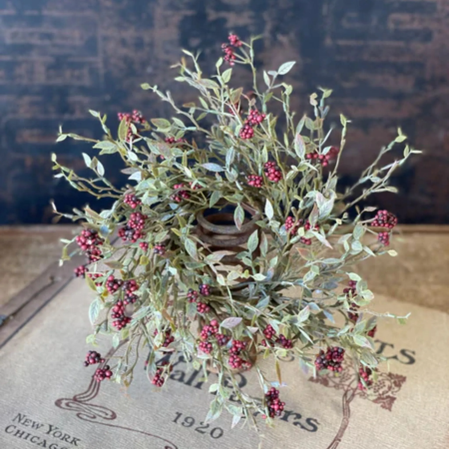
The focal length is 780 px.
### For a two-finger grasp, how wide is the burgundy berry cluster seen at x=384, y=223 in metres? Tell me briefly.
roughly 0.018 m

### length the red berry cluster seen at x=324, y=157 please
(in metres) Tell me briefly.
Approximately 0.023 m.

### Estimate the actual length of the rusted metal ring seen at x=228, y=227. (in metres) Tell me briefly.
Roughly 0.045 m at its longest.

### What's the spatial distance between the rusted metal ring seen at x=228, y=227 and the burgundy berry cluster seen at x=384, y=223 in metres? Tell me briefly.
Just about 0.117 m.

